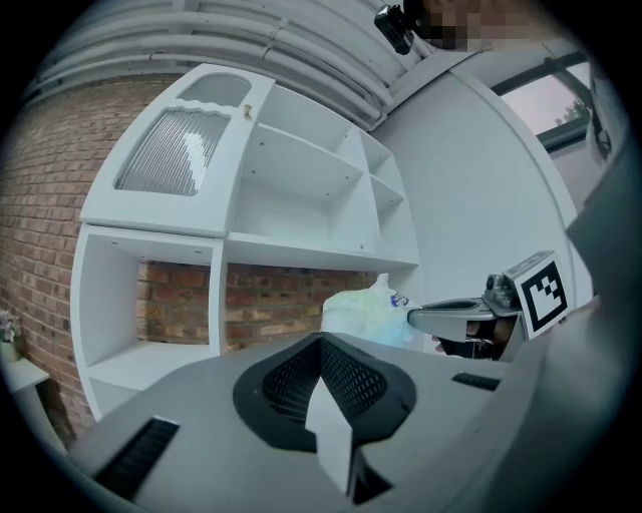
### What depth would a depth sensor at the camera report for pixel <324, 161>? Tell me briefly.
Maybe 0.442 meters.

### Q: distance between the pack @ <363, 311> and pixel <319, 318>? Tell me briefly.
Somewhere around 0.514 meters.

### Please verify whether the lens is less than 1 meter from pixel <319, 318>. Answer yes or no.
Yes

